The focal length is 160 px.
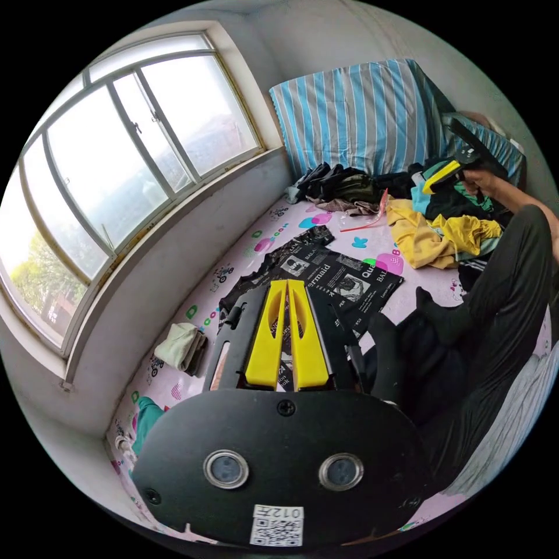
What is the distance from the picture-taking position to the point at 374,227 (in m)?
0.771

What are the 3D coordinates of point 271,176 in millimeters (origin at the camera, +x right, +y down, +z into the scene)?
(-98, -924, 1233)

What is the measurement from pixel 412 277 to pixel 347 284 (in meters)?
0.275

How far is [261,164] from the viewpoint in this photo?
1.110 m

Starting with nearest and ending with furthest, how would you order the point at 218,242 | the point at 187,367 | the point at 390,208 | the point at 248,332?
the point at 248,332 < the point at 187,367 < the point at 390,208 < the point at 218,242

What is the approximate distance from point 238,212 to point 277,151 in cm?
70.0

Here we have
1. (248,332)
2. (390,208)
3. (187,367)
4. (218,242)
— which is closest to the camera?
(248,332)

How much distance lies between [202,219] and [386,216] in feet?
3.609

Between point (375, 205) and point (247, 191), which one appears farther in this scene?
point (247, 191)

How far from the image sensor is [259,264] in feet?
2.969

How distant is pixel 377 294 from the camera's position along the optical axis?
0.554 m

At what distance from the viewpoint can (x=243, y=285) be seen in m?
0.834

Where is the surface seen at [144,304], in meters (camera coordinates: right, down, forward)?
(-0.803, 0.122, 0.752)

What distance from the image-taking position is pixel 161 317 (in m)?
0.860

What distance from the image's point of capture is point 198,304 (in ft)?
2.926

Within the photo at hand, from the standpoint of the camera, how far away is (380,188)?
2.950 ft

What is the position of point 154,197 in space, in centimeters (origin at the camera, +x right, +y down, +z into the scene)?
(-81.7, -54.7, 76.5)

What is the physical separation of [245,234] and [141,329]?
0.979 m

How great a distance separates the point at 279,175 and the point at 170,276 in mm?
1215

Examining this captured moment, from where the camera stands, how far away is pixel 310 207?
1.119 meters

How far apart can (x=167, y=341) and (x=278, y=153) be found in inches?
63.83

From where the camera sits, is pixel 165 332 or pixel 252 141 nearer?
pixel 165 332
